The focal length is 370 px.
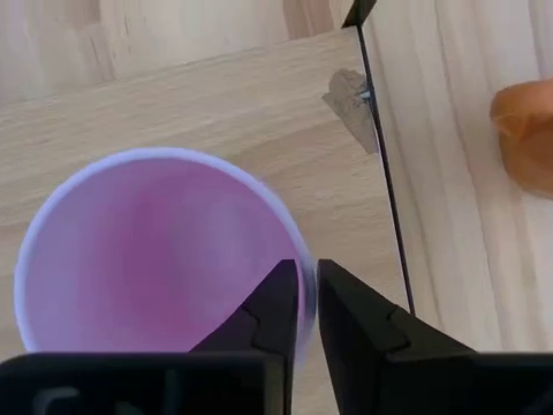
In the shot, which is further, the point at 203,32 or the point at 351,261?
the point at 203,32

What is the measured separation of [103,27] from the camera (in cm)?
23.1

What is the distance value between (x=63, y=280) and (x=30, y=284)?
0.48 inches

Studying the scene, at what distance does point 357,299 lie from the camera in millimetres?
79

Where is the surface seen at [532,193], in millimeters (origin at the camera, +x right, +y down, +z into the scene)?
(161, -9, 232)

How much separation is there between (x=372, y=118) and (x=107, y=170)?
13.7 cm

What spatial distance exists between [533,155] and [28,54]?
30.3 cm

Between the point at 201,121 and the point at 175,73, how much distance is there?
1.11 inches

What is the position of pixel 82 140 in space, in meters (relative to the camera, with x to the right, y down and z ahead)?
(-0.103, -0.036, 0.196)

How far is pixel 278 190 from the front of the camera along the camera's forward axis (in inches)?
7.75

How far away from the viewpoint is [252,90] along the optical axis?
19.4 centimetres

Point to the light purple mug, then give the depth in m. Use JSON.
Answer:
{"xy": [159, 249], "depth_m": 0.157}

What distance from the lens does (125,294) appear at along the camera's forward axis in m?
0.141

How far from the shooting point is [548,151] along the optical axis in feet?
0.600

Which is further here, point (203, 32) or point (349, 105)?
point (203, 32)

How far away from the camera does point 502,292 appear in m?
0.238

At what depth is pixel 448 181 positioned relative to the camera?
0.235 metres

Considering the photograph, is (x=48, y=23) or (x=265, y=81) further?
(x=48, y=23)
